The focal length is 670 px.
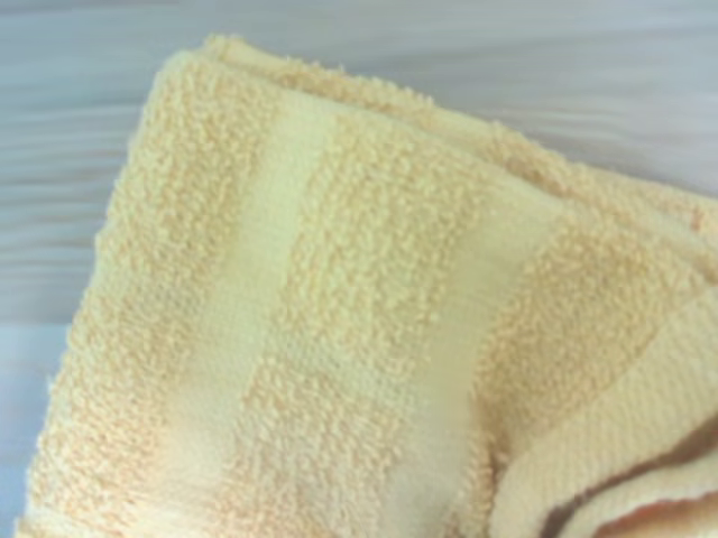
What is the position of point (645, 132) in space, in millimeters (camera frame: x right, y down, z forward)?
(83, -42, 203)

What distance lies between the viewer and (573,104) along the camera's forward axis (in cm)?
20.3

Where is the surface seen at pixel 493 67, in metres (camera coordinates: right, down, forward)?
(0.037, -0.062, 0.204)

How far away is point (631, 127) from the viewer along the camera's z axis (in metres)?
0.203

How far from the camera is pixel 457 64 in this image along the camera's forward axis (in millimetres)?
204

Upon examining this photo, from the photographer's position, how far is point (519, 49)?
0.204 meters

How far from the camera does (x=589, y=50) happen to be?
20.3 cm

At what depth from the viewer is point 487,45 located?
20.4cm

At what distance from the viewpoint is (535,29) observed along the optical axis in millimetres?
204

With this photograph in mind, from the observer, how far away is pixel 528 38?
203mm

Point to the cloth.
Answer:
(337, 313)
